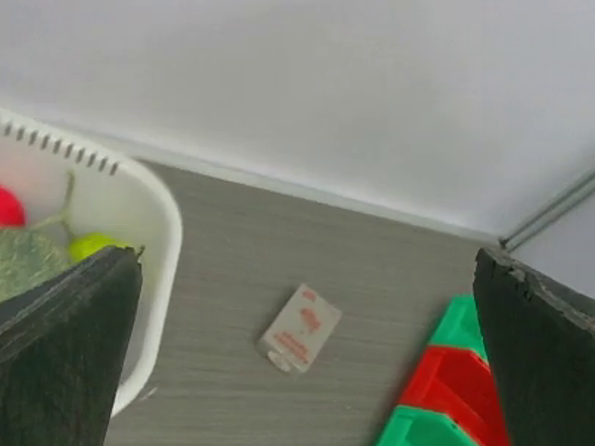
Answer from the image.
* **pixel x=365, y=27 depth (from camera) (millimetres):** 711
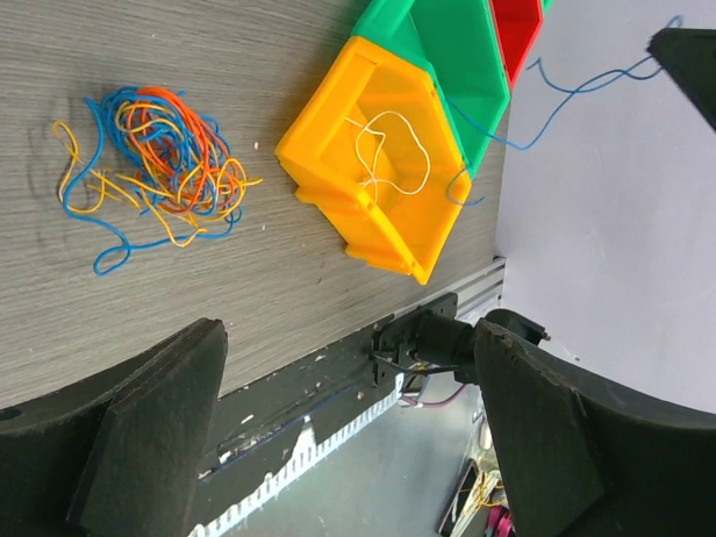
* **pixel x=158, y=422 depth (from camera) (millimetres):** 98
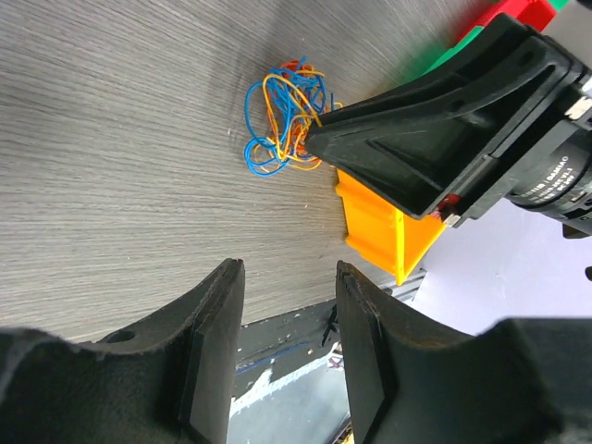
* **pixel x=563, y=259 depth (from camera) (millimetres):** 674
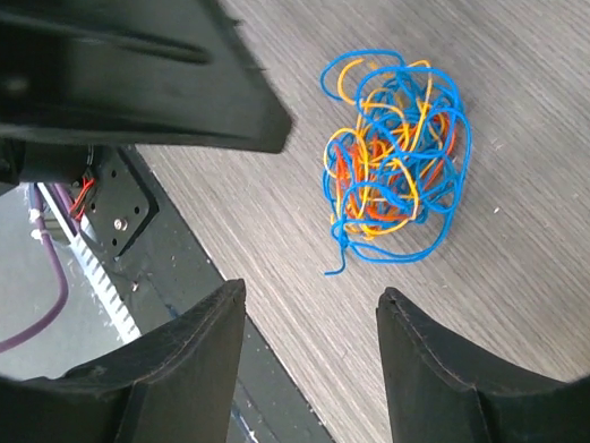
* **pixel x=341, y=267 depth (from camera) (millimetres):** 274
